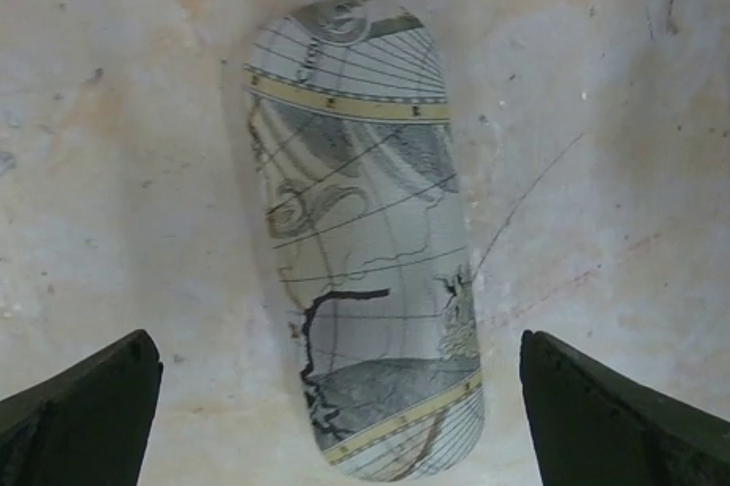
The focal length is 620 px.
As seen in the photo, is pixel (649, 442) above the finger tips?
no
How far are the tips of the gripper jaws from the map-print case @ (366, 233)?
4.4 centimeters
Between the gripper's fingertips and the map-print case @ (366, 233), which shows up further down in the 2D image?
the gripper's fingertips
